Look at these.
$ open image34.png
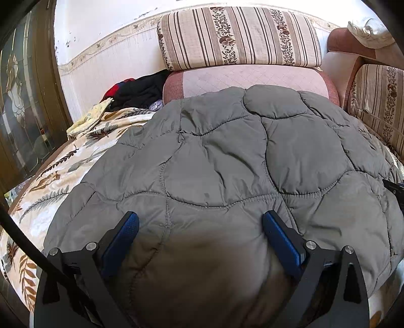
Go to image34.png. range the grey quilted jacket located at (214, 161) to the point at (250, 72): 558 millimeters.
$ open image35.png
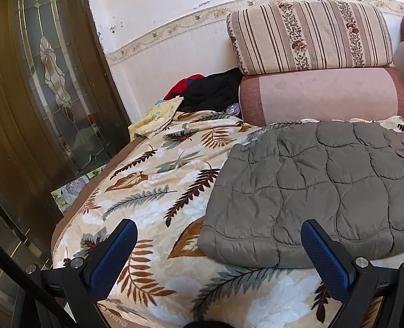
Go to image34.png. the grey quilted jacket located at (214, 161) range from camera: 122 millimeters.
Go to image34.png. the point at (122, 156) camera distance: 188 millimeters.
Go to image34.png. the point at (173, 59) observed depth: 515 millimeters.
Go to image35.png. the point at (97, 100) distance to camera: 1101 millimeters.
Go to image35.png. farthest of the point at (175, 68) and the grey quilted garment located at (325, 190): The point at (175, 68).
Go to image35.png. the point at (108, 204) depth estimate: 576 millimeters.
